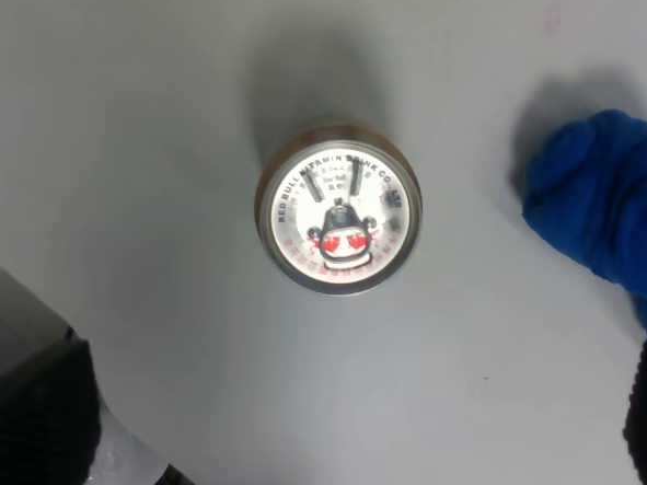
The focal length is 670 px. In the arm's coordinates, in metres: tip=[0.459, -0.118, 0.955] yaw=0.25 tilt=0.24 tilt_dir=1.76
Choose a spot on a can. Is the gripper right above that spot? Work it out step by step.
Can: pixel (339, 208)
Where the gripper would land: (342, 250)
Offset right in the picture ≈ -0.001 m
Offset up in the picture ≈ 0.016 m
Picture right, in the arm's axes = (cos(yaw), sin(yaw)) = (cos(0.25), sin(0.25)) = (0.969, 0.247)
Picture up, in the arm's axes = (-sin(yaw), cos(yaw)) = (-0.247, 0.969)
Move = offset right × picture right + offset up × picture up = -0.001 × (0.969, 0.247) + 0.016 × (-0.247, 0.969) = (-0.005, 0.015) m
Target = tip + move = (0.459, -0.118) + (-0.005, 0.015) = (0.454, -0.103) m
Distance to move = √((-0.005)² + 0.015²) = 0.016 m
Lined up (within 0.02 m)? 0.016 < 0.02, so yes
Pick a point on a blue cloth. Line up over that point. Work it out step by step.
Blue cloth: pixel (614, 197)
Where the gripper would land: (342, 250)
Offset right in the picture ≈ 0.116 m
Offset up in the picture ≈ 0.016 m
Picture right, in the arm's axes = (cos(yaw), sin(yaw)) = (cos(0.25), sin(0.25)) = (0.969, 0.247)
Picture up, in the arm's axes = (-sin(yaw), cos(yaw)) = (-0.247, 0.969)
Move = offset right × picture right + offset up × picture up = 0.116 × (0.969, 0.247) + 0.016 × (-0.247, 0.969) = (0.108, 0.044) m
Target = tip + move = (0.459, -0.118) + (0.108, 0.044) = (0.567, -0.074) m
Distance to move = √(0.108² + 0.044²) = 0.117 m
Lined up already (within 0.02 m)? 0.117 ≥ 0.02, so no
